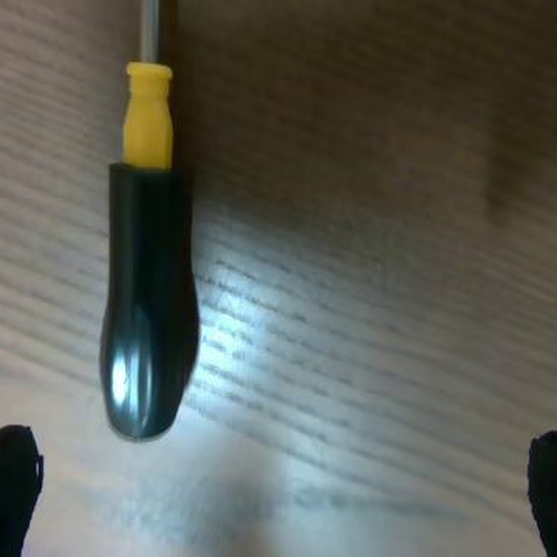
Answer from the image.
tool tip to the metal shaft seen at <155, 39>, in tool frame
Report lengths in meters. Round it. 0.03 m left, then 0.07 m up, then 0.07 m forward
